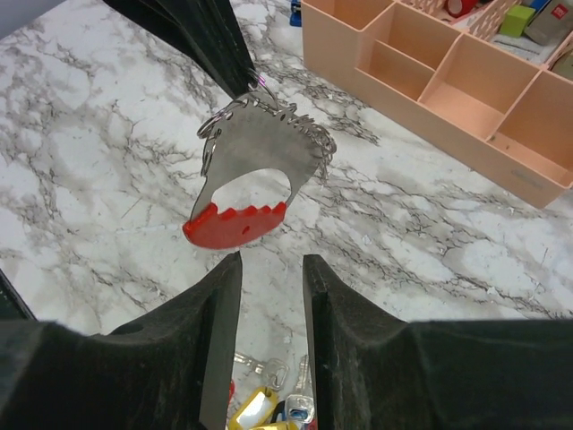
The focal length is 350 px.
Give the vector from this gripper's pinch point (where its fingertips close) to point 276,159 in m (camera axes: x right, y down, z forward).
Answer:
(0.000, -0.051, 0.056)

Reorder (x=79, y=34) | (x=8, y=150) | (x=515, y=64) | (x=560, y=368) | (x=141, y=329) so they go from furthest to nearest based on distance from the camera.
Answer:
(x=79, y=34) > (x=8, y=150) > (x=515, y=64) > (x=141, y=329) > (x=560, y=368)

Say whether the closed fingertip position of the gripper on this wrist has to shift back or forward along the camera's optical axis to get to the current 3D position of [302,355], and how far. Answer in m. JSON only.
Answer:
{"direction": "forward", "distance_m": 0.160}

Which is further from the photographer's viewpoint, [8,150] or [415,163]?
[8,150]

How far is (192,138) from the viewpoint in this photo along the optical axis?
0.421m

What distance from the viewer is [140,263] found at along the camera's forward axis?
35.6 cm

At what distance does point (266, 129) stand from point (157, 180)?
25.7 cm

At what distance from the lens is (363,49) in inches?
14.87

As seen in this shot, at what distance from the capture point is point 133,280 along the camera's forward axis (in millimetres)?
349

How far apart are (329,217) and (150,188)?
0.201 m

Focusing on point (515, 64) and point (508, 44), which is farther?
point (508, 44)

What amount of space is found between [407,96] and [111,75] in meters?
0.390

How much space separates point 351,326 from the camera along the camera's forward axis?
7.3 centimetres

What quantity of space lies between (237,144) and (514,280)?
295 mm

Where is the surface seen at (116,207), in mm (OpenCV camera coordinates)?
(-189, -10, 386)

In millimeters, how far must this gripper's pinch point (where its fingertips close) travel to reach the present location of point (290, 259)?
201

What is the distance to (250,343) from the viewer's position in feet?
1.038

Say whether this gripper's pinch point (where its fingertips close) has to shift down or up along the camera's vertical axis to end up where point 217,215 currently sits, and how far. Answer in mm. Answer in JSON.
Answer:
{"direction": "up", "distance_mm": 19}

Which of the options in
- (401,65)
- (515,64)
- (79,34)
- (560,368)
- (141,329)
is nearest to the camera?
(560,368)

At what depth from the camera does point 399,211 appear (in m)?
0.362

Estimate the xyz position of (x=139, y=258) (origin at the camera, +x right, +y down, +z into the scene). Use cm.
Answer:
(-15.2, 4.3, 35.9)

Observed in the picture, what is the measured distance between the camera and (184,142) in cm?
41.8

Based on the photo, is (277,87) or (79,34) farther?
(79,34)

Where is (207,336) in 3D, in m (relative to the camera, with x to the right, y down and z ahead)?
(-0.018, 0.027, 0.078)

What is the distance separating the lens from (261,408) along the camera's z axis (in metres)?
0.290

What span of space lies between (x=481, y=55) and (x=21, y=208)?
518 mm

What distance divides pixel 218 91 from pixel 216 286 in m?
0.396
